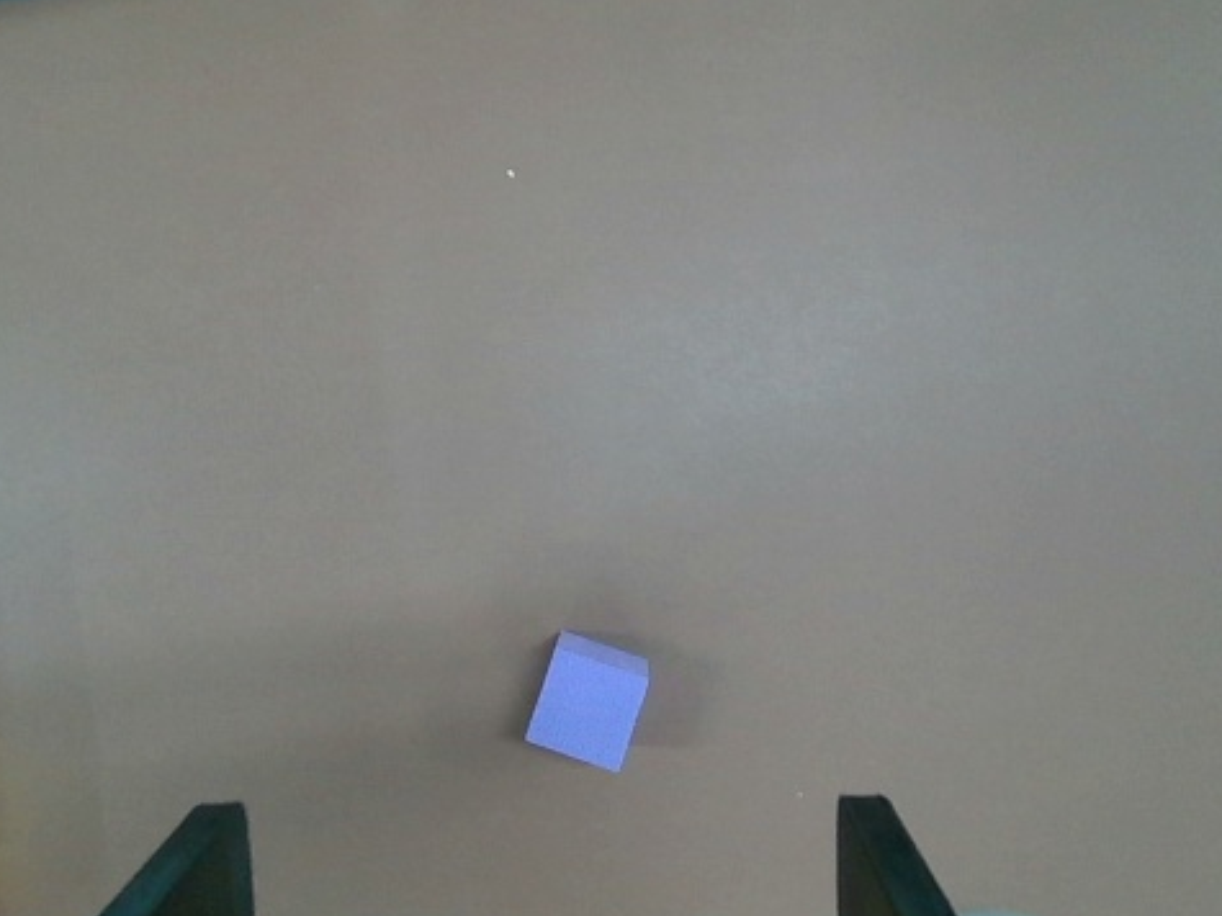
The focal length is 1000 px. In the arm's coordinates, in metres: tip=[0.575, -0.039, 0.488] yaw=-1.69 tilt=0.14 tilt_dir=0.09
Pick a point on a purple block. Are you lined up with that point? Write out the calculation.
Purple block: pixel (595, 683)
Going straight down, the gripper lands at: (611, 561)
Offset right in the image ~ -0.009 m
Offset up in the image ~ -0.067 m
Image right, in the arm's axes = (cos(yaw), sin(yaw)) = (cos(-1.69), sin(-1.69)) = (-0.119, -0.993)
Image up, in the arm's axes = (-sin(yaw), cos(yaw)) = (0.993, -0.119)
Move = offset right * image right + offset up * image up = -0.009 * (-0.119, -0.993) + (-0.067) * (0.993, -0.119) = (-0.065, 0.017) m
New position = tip + move = (0.575, -0.039) + (-0.065, 0.017) = (0.510, -0.022) m
Length of the move = sqrt((-0.065)**2 + 0.017**2) = 0.067 m
Lined up (within 0.02 m)? 0.067 >= 0.02, so no
